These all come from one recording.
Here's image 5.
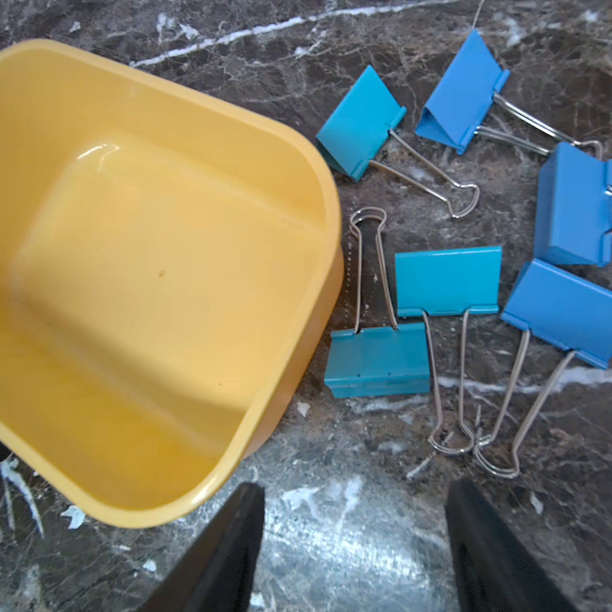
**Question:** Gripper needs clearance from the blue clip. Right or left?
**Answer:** left

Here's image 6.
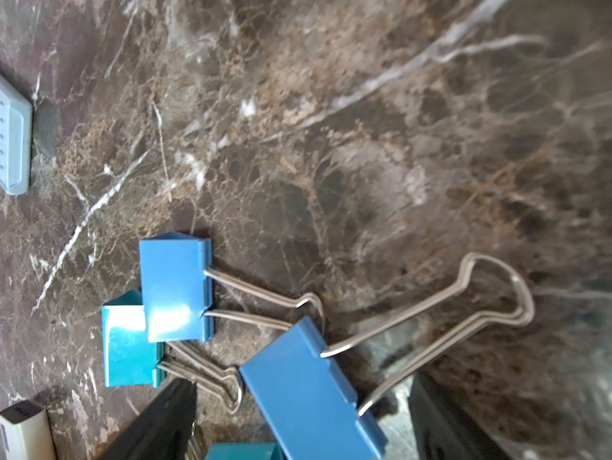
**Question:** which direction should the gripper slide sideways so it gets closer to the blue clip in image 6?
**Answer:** left

